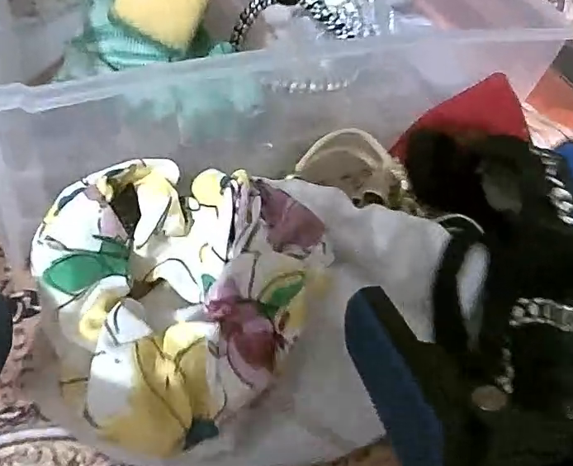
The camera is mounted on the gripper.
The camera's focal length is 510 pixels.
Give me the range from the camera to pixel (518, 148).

Estimated at 14.5 centimeters.

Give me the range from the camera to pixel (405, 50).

Estimated at 14.8 centimeters.

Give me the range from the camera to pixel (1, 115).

Estimated at 9.1 centimeters.

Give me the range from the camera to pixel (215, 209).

Estimated at 13.9 centimeters.

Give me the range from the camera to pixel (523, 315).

Estimated at 12.2 centimeters.

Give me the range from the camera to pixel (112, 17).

Estimated at 16.2 centimeters.

